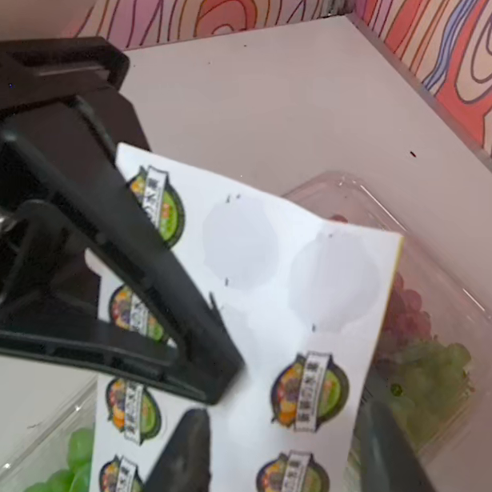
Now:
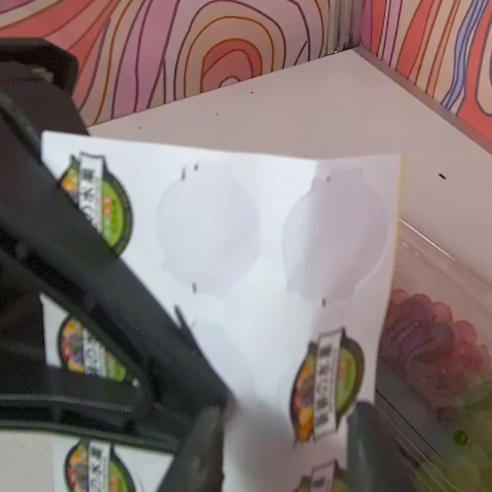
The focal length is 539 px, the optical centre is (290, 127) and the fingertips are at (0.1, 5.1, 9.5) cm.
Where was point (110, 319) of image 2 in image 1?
[160, 296]
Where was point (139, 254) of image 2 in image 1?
[186, 250]
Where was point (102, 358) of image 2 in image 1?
[145, 321]
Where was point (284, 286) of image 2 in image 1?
[287, 303]
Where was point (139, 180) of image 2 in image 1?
[192, 195]
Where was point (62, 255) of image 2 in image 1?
[131, 245]
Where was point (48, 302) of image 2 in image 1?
[111, 275]
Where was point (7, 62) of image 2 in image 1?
[81, 66]
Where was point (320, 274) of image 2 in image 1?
[315, 305]
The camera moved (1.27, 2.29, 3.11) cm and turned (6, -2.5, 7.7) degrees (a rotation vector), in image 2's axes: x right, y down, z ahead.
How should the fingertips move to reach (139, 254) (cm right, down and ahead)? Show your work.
In image 1: (186, 250)
Lens distortion: small
Without the rotation = (186, 250) rotated by (-6, 2.5, -7.7) degrees = (229, 322)
Shift in x = 229 - 139 = 90 px
Pixels from centre = 229 - 290 = -61 px
Depth = (focal length * move right - pixels from centre * move ahead) / shift = (539 * 1.27 - (-61) * 3.11) / 90 = (684.53 - (-189.71)) / 90 = 874.24 / 90 = 9.7 cm
Right of the camera ~ -2.7 cm
Down from the camera ~ 2.1 cm
Offset = (right, down, depth) - fingertips = (-2.7, 2.1, 9.7) - (0.1, 5.1, 9.5) = (-2.8, -3.0, 0.2) cm
Is that point where the fingertips would close? no
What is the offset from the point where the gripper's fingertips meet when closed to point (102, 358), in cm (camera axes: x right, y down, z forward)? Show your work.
In image 1: (145, 321)
Lens distortion: small
Without the rotation = (145, 321) rotated by (-6, 2.5, -7.7) degrees = (196, 402)
Shift in x = 196 - 102 = 94 px
Pixels from centre = 196 - 290 = -94 px
Depth = (focal length * move right - pixels from centre * move ahead) / shift = (539 * 1.27 - (-94) * 3.11) / 94 = (684.53 - (-292.34)) / 94 = 976.87 / 94 = 10.4 cm
Right of the camera ~ -3.6 cm
Down from the camera ~ 4.2 cm
Offset = (right, down, depth) - fingertips = (-3.6, 4.2, 10.4) - (0.1, 5.1, 9.5) = (-3.7, -0.9, 0.9) cm
Is that point where the fingertips would close? maybe
